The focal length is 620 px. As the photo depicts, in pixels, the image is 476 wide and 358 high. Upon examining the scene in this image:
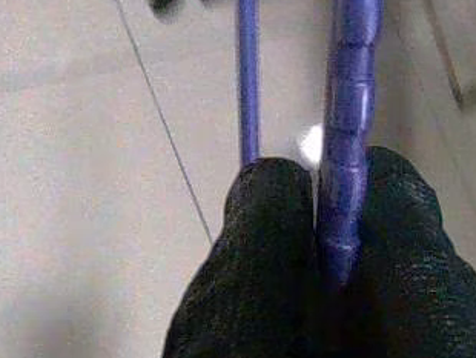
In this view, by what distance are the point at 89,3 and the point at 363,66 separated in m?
0.842

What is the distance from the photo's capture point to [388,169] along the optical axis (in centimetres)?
8.3

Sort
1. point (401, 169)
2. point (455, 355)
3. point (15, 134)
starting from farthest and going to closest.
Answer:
point (15, 134) > point (401, 169) > point (455, 355)

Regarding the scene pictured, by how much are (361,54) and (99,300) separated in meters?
0.752

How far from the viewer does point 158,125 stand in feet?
2.842

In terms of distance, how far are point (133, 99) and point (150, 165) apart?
95 mm

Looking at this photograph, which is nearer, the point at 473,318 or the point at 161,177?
the point at 473,318

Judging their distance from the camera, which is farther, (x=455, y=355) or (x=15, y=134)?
(x=15, y=134)

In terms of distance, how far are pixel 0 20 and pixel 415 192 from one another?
797 millimetres

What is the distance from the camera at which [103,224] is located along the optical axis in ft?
2.624

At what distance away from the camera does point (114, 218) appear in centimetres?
80.8

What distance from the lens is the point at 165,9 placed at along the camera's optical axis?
2.978ft

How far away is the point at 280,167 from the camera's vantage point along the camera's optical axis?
0.083m

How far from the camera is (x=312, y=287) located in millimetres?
70

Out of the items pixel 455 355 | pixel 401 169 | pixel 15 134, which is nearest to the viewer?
pixel 455 355

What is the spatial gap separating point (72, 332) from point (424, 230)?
0.736 m

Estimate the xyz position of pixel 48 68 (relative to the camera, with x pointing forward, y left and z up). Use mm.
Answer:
(800, 244, 144)

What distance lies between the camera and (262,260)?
2.72 inches

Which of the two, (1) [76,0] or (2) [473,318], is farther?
(1) [76,0]

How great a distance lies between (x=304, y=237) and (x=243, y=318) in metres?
0.015

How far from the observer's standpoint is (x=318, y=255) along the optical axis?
74 mm

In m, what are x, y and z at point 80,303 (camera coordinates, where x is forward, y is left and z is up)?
(0.767, 0.187, -0.147)

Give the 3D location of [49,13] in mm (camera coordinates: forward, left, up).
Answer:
(815, 250, 221)
